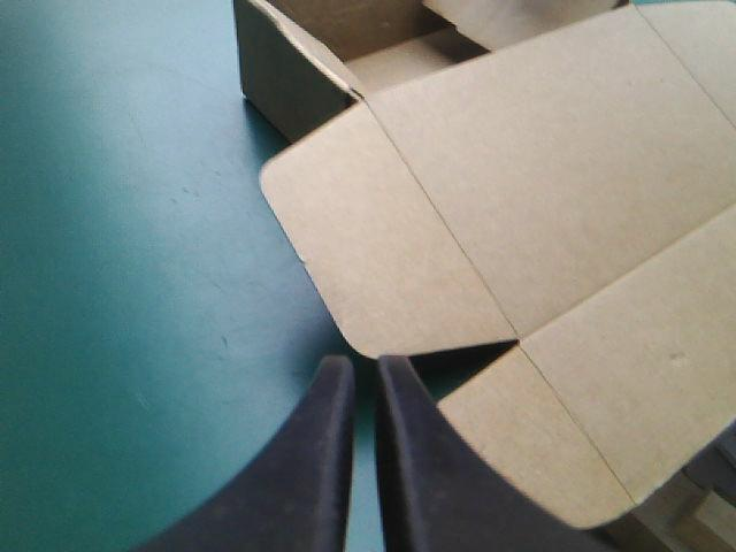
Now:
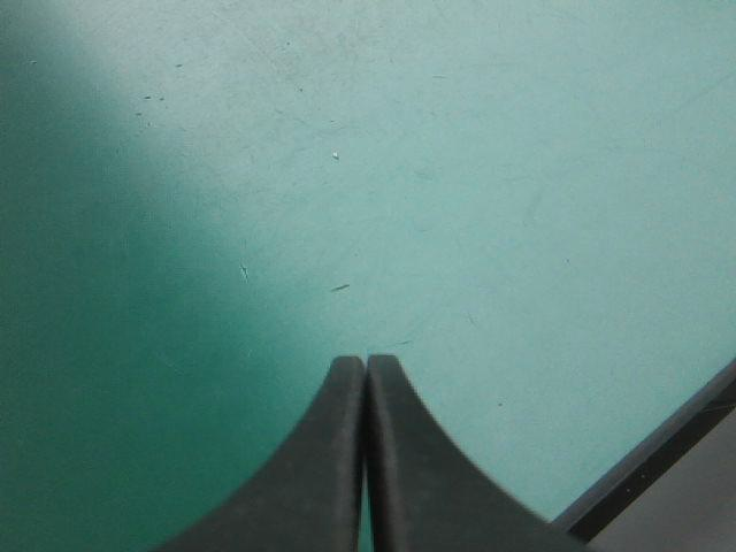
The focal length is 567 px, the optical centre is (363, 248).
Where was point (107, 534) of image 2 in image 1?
[53, 527]
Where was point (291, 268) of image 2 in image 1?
[262, 347]
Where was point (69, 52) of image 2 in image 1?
[128, 135]
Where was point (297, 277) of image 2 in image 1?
[265, 355]
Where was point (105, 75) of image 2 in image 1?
[152, 160]
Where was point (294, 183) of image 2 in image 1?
[281, 282]
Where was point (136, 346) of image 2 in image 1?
[119, 378]
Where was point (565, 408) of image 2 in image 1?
hidden
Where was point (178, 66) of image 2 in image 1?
[213, 170]
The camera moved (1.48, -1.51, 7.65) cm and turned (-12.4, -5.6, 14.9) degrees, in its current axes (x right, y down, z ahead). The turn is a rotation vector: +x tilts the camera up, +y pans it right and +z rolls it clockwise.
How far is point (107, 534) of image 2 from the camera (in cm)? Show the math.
Same point in image 1: (53, 527)
Lens distortion: small
Corrected for the turn = (53, 527) rotated by (12.4, 5.6, -14.9) degrees = (200, 434)
Parallax in y = 434 - 534 = -100 px
Pixels from centre = 434 - 248 = 186 px
Depth = (focal length * move down - pixels from centre * move ahead) / parallax = (567 * (-1.51) - 186 * 7.65) / (-100) = (-856.17 - 1422.9) / (-100) = -2279.07 / (-100) = 22.8 cm
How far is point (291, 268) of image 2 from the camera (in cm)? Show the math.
Same point in image 1: (262, 347)
Lens distortion: small
Corrected for the turn = (262, 347) rotated by (12.4, 5.6, -14.9) degrees = (332, 239)
Parallax in x = 332 - 291 = 41 px
Pixels from centre = 332 - 363 = -31 px
Depth = (focal length * move right - pixels from centre * move ahead) / parallax = (567 * 1.48 - (-31) * 7.65) / 41 = (839.16 - (-237.15)) / 41 = 1076.31 / 41 = 26.3 cm
